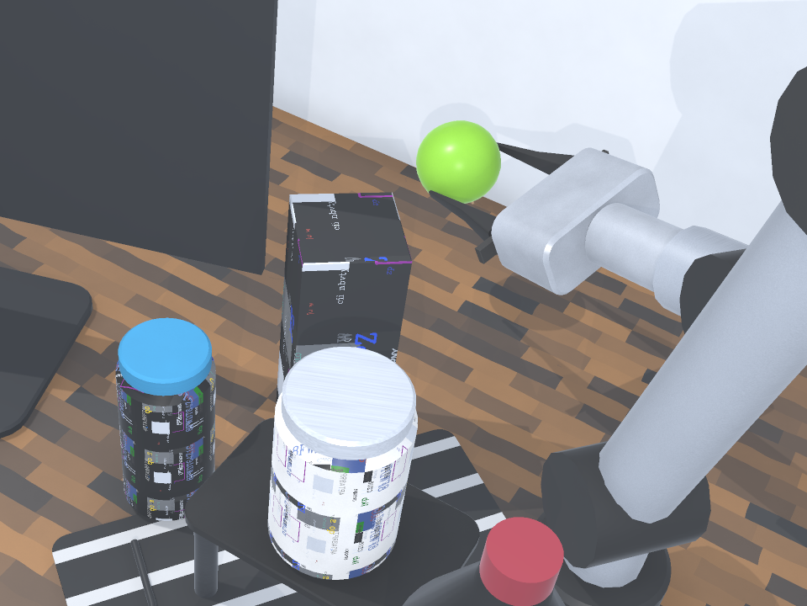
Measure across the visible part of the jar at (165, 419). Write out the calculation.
Actual span ≈ 6.1 cm
Endpoints: (118, 419), (214, 419)
Apparent span = 214 − 118 = 96 px
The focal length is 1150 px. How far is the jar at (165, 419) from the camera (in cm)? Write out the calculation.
Depth = focal length × actual span ÷ apparent span = 1150 × 6.1 ÷ 96 = 73.1 cm
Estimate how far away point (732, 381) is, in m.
0.57
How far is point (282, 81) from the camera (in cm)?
116.9
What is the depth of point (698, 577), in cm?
82.2
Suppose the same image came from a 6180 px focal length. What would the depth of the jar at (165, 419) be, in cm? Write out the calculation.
Depth = focal length × actual span ÷ apparent span = 6180 × 6.1 ÷ 96 = 392.7 cm
